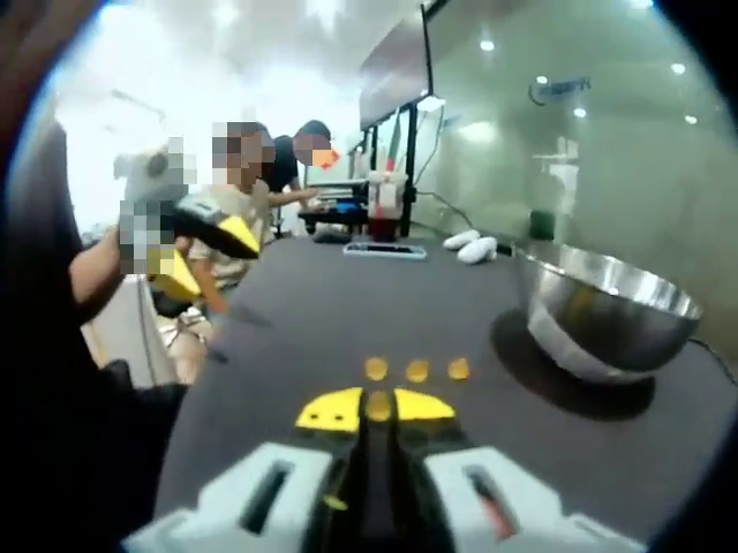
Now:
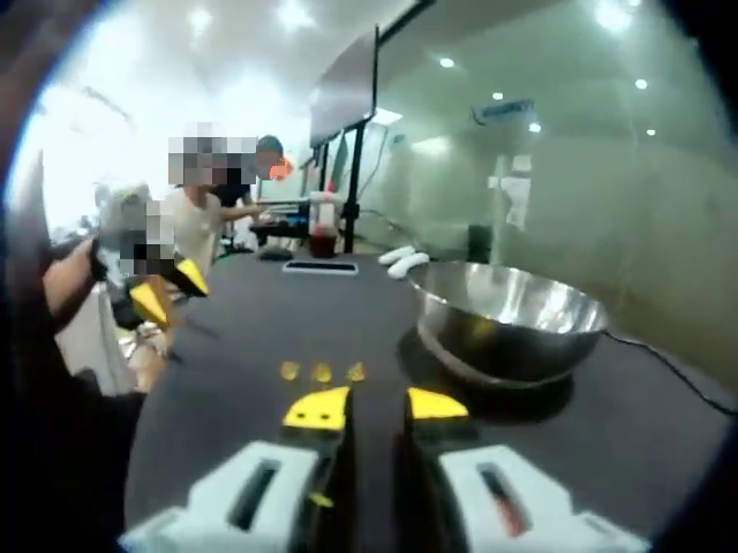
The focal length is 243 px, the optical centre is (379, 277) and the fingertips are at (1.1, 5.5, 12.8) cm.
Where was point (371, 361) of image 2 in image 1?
[467, 354]
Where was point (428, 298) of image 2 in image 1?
[546, 271]
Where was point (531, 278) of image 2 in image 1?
[623, 266]
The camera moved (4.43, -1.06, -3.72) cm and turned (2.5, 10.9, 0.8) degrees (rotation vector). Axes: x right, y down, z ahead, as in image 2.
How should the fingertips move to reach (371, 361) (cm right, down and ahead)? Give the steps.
Same point in image 1: (467, 354)
Lens distortion: too large to triangulate
Depth by eye ≈ 22.9 cm
Right of the camera ≈ -0.7 cm
Down from the camera ≈ 8.3 cm
Offset = (right, down, depth) − fingertips = (-0.7, 8.3, 22.9) − (1.1, 5.5, 12.8) = (-1.8, 2.8, 10.1) cm
If I closed now, would that point be between the fingertips? no
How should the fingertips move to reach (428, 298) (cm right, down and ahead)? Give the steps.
Same point in image 1: (546, 271)
Lens distortion: too large to triangulate
Depth by eye ≈ 16.1 cm
Right of the camera = (x − centre x) × depth ÷ focal length = (428 − 379) × 16.1 ÷ 243 = 3.2 cm
Down from the camera = (y − centre y) × depth ÷ focal length = (298 − 277) × 16.1 ÷ 243 = 1.4 cm
Offset = (right, down, depth) − fingertips = (3.2, 1.4, 16.1) − (1.1, 5.5, 12.8) = (2.1, -4.1, 3.3) cm
If I closed now, would that point be between the fingertips? no
